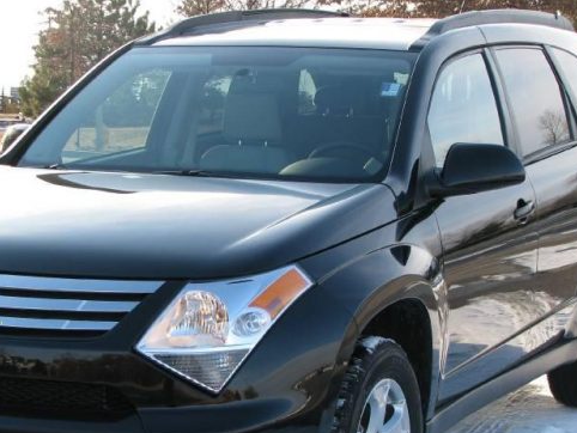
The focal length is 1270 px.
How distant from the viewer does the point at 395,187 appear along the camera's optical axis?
4.41m

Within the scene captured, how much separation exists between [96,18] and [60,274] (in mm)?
49596

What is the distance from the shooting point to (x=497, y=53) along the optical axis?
556cm

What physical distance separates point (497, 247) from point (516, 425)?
1.43 metres

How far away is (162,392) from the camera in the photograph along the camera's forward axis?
347 cm

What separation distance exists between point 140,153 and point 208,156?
0.35 meters

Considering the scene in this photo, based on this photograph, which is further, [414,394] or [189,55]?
[189,55]

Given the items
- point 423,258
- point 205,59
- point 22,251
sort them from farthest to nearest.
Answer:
1. point 205,59
2. point 423,258
3. point 22,251

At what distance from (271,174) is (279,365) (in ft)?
4.00

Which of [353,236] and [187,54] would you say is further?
[187,54]

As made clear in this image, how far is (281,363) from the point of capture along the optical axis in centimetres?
357

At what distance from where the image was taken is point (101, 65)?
5667 millimetres

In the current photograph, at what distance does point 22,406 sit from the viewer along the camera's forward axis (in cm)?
353

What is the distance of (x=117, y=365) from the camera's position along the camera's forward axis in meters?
3.46

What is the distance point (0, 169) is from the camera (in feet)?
16.2

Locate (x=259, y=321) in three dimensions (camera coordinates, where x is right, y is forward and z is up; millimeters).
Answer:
(-83, 3591, -298)

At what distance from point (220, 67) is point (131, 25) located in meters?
47.5

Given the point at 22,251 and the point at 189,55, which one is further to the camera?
the point at 189,55

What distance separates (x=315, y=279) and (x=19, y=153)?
73.9 inches

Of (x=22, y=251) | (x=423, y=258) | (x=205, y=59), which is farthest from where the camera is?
(x=205, y=59)

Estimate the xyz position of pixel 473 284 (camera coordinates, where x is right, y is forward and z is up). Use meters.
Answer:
(0.69, 4.79, -0.25)

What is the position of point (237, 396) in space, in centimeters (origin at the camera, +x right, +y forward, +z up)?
(-14, 350, -50)

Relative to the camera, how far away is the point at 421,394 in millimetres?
4523
